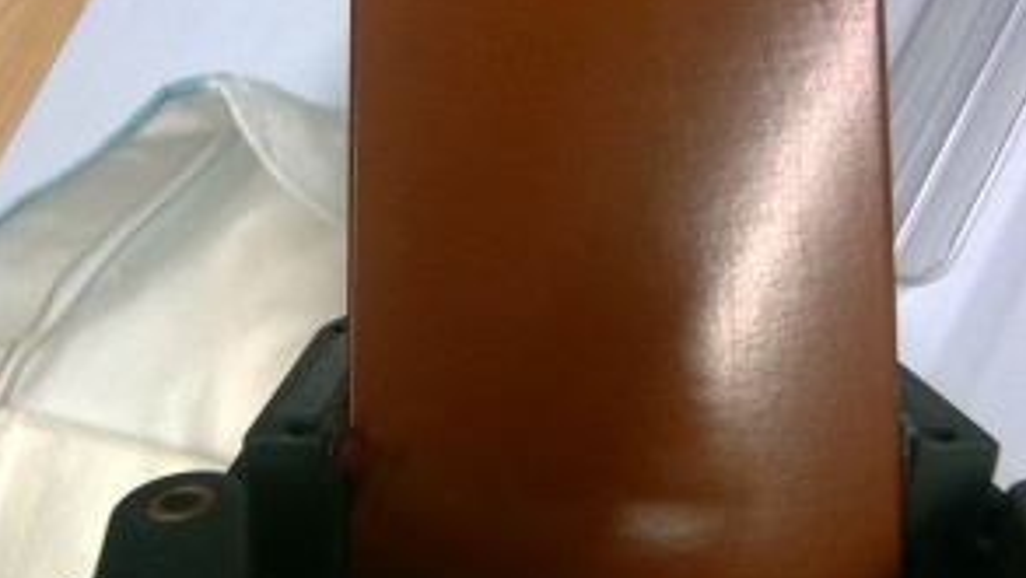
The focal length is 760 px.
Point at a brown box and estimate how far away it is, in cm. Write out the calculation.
Location: (625, 523)
Edge pixels: (351, 341), (891, 341)
Size in the image = 891 - 351 = 540 px
Actual size ≈ 5.5 cm
Depth = focal length × actual size / size in the image = 760 × 5.5 / 540 = 7.7 cm
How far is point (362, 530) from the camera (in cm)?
7.9
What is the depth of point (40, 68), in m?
0.341
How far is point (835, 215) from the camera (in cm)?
7.8
